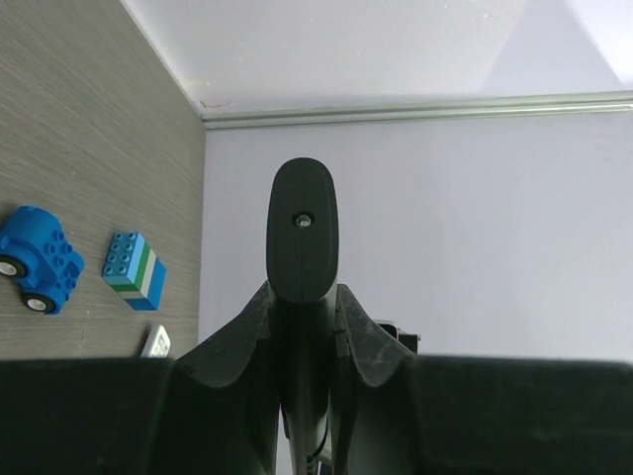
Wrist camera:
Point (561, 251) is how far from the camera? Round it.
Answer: 34in
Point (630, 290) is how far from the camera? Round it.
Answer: 33in
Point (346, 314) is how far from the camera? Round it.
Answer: 4in
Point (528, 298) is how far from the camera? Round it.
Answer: 33in
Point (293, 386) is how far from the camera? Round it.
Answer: 4in
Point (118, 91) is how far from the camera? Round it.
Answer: 22in
